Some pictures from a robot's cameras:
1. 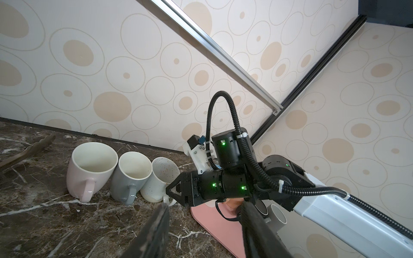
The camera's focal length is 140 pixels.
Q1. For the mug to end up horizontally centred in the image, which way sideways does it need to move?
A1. right

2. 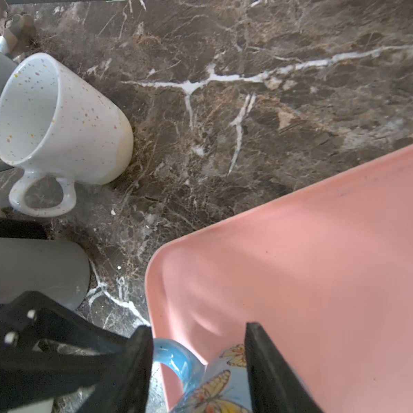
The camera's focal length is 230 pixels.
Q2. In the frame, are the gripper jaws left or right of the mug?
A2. right

